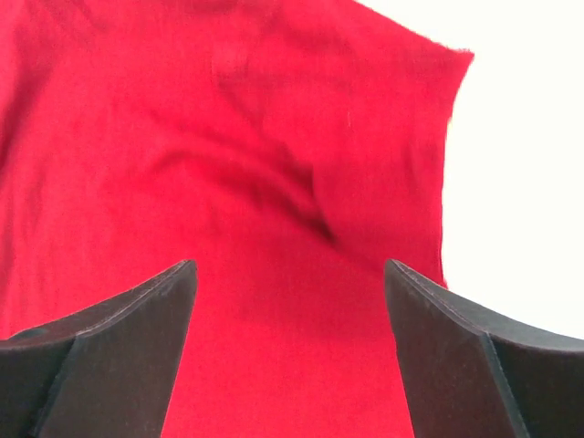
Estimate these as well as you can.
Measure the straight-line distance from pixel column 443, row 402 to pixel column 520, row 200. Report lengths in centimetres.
Roughly 19.9 cm in a straight line.
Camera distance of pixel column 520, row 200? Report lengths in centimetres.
Looks like 23.9 cm.
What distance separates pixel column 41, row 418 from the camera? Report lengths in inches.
Roughly 2.4 in from the viewpoint.
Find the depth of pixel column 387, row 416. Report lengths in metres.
Somewhere near 0.268 m.
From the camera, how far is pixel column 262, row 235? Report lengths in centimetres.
Close to 26.6 cm.
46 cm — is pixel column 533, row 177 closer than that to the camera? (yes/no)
Yes
